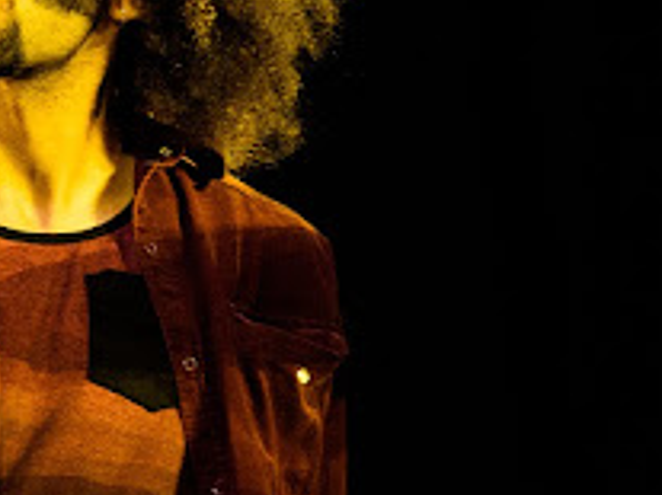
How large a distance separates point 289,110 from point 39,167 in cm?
93

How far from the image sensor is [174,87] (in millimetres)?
7270

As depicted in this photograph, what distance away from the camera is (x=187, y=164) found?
658 cm

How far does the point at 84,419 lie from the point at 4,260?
366 mm

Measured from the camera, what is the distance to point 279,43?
7460 millimetres

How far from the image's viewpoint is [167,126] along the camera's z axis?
22.2 feet

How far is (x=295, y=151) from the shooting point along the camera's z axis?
7.11m

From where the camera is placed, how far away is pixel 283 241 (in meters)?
6.64

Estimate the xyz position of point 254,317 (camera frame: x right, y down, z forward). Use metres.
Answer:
(-0.10, 0.09, 6.33)

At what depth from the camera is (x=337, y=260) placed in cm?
681

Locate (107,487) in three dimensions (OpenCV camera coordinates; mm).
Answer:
(-269, 288, 5671)

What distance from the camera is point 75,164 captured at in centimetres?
649

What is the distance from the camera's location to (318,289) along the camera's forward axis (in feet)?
21.7

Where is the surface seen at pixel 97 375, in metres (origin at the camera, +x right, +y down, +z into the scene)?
(-0.29, 0.16, 5.87)
